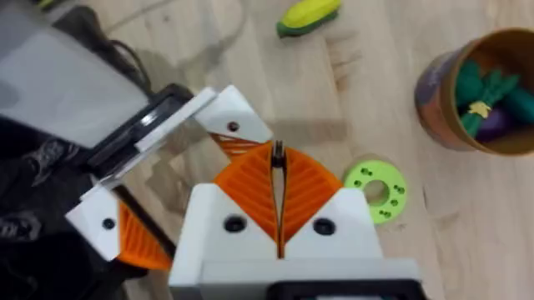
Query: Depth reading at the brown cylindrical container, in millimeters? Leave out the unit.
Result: 366
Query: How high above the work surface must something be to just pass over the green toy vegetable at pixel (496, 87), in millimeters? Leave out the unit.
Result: 72
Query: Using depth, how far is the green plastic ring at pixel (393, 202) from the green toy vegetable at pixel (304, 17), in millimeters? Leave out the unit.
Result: 278
